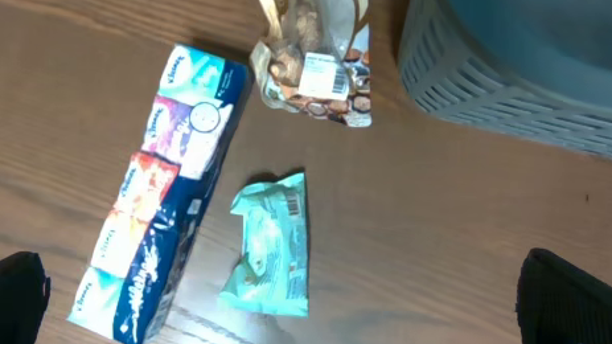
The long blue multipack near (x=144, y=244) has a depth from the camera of 36.8 cm.
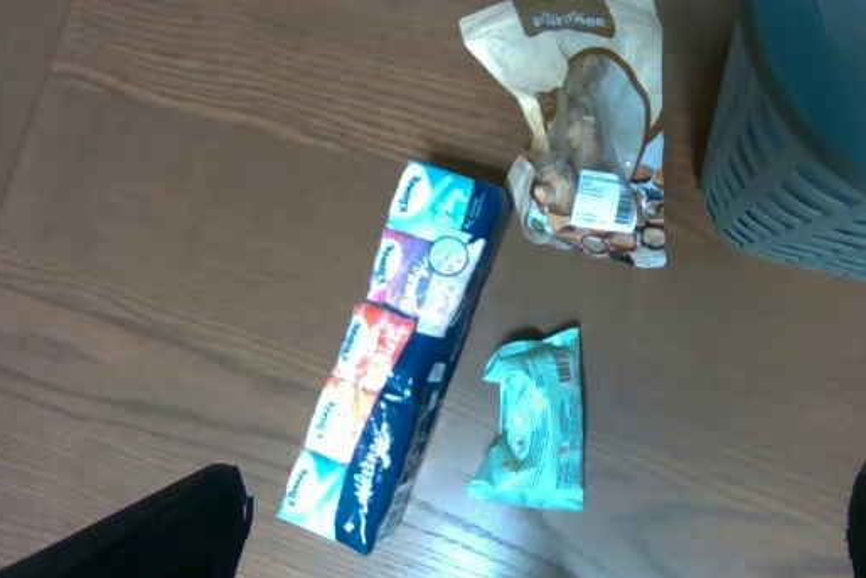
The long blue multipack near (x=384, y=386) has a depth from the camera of 36.4 cm.
